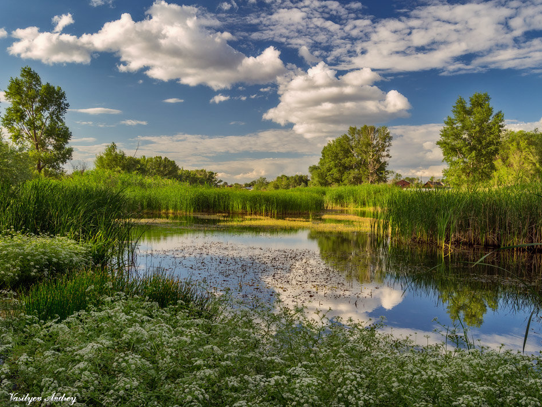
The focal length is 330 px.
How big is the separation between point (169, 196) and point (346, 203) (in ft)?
56.2

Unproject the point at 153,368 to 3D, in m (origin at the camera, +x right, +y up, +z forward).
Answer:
(-1.15, -1.60, 3.26)

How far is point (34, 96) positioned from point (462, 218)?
146ft

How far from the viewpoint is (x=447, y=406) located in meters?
2.86

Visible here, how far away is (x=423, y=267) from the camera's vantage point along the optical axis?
9772mm

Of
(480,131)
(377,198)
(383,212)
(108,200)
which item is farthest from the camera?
(480,131)

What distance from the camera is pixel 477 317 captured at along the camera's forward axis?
636 cm

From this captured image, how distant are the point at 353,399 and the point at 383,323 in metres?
3.10

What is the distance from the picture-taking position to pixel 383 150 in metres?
60.5

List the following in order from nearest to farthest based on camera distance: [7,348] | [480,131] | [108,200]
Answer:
[7,348], [108,200], [480,131]

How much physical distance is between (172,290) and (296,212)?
20393 millimetres

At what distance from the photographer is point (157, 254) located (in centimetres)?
1084

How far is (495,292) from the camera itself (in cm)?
779

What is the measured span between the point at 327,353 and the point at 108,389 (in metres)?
2.16

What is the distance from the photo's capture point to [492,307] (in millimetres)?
6936

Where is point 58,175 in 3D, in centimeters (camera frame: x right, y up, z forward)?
(-2385, 310, 3765)

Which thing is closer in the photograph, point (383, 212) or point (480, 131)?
point (383, 212)

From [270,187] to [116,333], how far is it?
2628 inches

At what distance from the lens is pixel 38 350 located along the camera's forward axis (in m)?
3.53

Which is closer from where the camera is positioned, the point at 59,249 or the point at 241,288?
the point at 59,249

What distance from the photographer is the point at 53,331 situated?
11.4ft

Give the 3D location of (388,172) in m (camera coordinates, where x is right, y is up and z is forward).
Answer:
(21.58, 5.58, 61.11)

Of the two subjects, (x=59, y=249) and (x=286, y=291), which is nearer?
(x=59, y=249)
